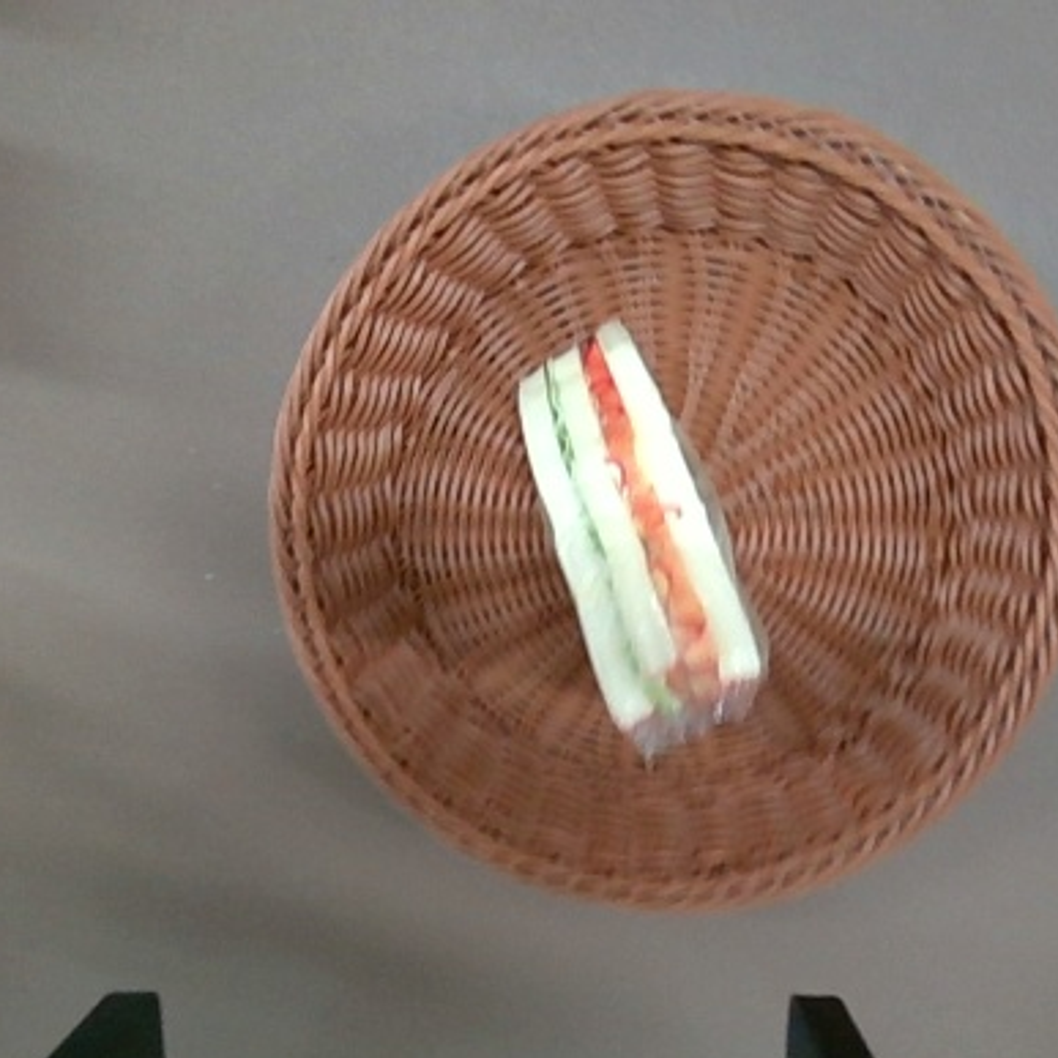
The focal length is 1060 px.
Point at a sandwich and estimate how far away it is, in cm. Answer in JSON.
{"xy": [641, 534], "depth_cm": 34.0}
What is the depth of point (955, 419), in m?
0.395
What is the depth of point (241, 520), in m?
0.445
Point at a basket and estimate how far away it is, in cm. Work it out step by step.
Location: (969, 630)
Edge pixels: (392, 791), (974, 209)
Size in pixels = sqrt((974 - 392)^2 + (791 - 209)^2) = 823 px
Real size ≈ 28.9 cm
Distance from the camera = focal length * real size / size in pixels = 1060 * 28.9 / 823 = 37.2 cm
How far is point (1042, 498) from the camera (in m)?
0.370
